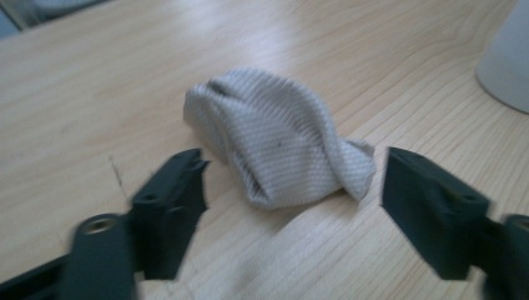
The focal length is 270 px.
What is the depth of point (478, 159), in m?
0.17
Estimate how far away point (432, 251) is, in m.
0.07
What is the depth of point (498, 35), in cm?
19.7
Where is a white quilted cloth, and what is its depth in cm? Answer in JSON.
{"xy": [257, 116], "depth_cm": 14.2}
